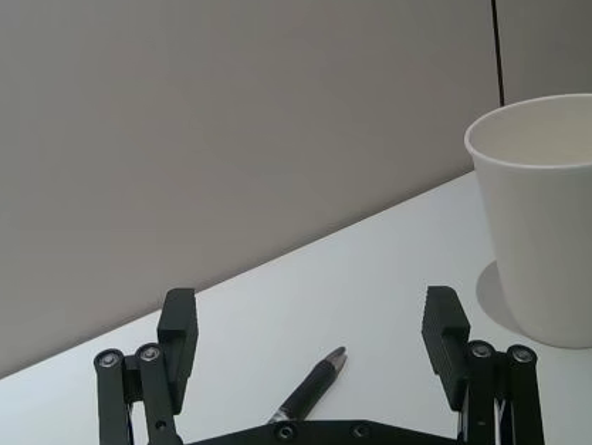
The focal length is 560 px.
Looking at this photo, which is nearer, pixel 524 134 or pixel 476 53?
pixel 524 134

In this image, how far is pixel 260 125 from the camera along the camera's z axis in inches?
15.90

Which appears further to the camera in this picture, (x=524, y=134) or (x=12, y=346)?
(x=12, y=346)

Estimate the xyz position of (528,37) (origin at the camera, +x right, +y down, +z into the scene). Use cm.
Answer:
(20.1, -16.0, 47.3)

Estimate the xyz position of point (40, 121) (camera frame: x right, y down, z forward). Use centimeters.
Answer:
(-15.9, -6.3, 34.2)

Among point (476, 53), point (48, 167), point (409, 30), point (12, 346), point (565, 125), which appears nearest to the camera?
point (565, 125)

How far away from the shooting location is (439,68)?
449 millimetres

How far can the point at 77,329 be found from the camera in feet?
1.331

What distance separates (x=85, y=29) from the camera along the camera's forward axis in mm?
332

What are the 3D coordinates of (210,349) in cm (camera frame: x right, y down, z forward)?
(-5.5, 8.1, 36.4)

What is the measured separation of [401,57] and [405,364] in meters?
0.238

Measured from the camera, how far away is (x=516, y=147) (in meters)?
0.301

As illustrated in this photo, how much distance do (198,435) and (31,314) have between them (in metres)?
0.163

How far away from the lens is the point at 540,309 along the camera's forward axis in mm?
285

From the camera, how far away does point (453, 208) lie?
0.447m

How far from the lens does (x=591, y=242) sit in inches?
10.25

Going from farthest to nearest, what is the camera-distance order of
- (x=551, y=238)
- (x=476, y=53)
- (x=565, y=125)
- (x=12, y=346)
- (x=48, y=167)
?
(x=476, y=53)
(x=12, y=346)
(x=48, y=167)
(x=565, y=125)
(x=551, y=238)

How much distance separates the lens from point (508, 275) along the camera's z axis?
284 millimetres

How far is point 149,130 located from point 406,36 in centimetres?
20.8

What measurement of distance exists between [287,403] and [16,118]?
0.232m

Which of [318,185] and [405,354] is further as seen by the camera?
[318,185]

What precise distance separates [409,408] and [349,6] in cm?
27.3

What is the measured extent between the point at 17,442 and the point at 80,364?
0.064m
